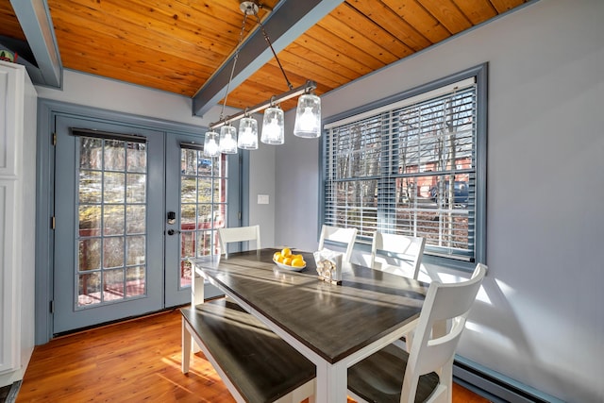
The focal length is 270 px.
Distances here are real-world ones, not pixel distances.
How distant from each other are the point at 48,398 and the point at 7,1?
94.7 inches

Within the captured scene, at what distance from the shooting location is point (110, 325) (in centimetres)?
263

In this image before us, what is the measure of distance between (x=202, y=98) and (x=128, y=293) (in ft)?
7.07

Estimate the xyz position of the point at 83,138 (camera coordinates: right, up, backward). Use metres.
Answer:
(-2.04, 0.59, -2.51)

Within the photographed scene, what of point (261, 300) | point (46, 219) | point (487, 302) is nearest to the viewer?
point (261, 300)

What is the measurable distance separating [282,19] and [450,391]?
204 centimetres

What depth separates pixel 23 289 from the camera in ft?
6.08

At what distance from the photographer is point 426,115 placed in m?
2.10

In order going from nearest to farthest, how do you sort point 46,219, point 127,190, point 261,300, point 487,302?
1. point 261,300
2. point 487,302
3. point 46,219
4. point 127,190

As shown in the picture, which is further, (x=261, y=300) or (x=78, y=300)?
(x=78, y=300)

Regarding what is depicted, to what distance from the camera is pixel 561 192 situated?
146cm

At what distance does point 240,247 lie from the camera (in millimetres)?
3439

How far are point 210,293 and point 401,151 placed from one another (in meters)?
2.63

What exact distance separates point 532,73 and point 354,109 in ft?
4.44

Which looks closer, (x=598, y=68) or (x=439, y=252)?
(x=598, y=68)

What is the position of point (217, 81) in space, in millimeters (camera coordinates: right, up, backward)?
(-774, 1098, -2461)

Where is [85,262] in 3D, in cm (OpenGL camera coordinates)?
(-204, -58, -253)

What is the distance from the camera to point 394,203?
2.31 m

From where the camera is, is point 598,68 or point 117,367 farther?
point 117,367

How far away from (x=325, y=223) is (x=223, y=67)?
5.89ft

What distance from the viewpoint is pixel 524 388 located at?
1542mm

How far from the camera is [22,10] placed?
135 cm

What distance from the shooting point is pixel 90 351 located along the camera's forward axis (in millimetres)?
2176
